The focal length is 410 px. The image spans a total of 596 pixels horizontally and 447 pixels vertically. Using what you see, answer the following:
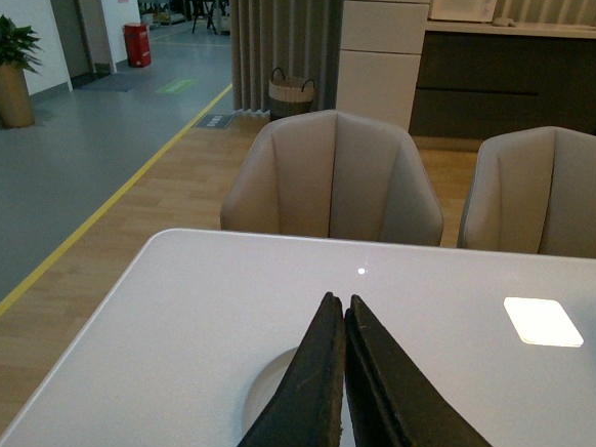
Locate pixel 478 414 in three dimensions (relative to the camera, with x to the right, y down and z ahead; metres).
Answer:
(0.212, 0.224, 0.474)

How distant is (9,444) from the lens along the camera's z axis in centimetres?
44.4

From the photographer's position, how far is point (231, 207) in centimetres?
85.0

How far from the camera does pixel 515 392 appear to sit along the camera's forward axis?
1.641 ft

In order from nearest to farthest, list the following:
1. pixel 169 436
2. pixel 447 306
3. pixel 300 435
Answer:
pixel 300 435 → pixel 169 436 → pixel 447 306

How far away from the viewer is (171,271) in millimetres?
717

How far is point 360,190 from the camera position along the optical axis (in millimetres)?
892

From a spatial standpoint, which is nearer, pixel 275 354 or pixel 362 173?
pixel 275 354

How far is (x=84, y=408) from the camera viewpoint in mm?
482

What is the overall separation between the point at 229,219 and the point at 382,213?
0.328 metres

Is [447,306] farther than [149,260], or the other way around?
[149,260]

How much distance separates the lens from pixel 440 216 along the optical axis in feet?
2.691

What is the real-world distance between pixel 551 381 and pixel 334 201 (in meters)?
0.534

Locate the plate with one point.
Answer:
(269, 379)

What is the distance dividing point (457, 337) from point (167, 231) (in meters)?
0.579

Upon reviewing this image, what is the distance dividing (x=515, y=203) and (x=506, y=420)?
0.535 metres

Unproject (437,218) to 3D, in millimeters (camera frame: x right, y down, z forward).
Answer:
(281, -9, 817)

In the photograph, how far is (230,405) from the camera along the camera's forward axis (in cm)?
47.8
